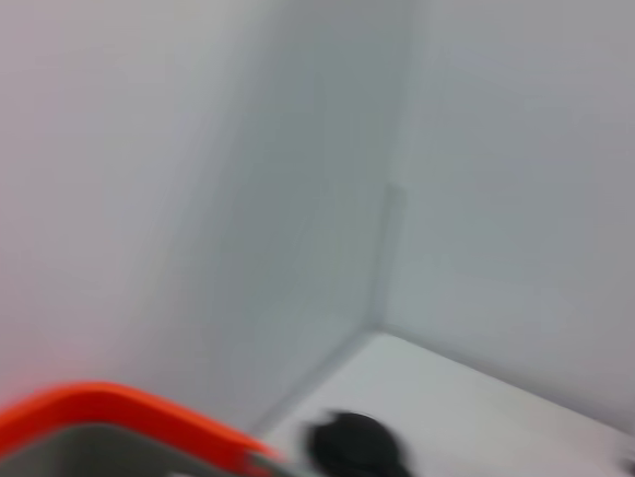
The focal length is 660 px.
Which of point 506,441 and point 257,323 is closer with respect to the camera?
point 257,323

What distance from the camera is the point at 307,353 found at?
2.353ft

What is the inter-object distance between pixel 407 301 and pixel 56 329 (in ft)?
1.986

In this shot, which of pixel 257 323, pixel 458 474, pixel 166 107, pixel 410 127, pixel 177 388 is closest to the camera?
pixel 166 107

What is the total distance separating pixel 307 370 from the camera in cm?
73.1

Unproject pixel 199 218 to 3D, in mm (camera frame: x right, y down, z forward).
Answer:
(-85, -15, 475)

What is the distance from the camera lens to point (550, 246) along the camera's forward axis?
2.687 feet

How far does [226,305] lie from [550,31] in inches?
19.09

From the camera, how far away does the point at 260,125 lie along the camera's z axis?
51.1 centimetres

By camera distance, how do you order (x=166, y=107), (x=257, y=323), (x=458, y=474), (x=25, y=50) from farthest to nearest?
(x=458, y=474), (x=257, y=323), (x=166, y=107), (x=25, y=50)

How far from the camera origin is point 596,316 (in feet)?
2.684

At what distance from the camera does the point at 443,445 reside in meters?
0.727

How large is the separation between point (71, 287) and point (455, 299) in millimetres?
603

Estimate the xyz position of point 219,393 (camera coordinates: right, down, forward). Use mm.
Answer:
(-84, 132, 569)

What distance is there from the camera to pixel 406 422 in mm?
753

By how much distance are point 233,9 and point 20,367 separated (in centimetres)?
26.2

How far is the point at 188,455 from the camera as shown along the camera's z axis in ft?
1.321

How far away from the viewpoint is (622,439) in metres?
0.799

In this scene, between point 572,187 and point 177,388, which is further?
point 572,187

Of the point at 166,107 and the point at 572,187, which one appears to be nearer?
the point at 166,107

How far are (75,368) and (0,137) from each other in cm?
15.6

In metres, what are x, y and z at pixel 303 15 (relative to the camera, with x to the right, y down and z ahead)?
(-0.011, -0.174, 0.524)

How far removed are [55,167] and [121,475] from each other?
202 millimetres
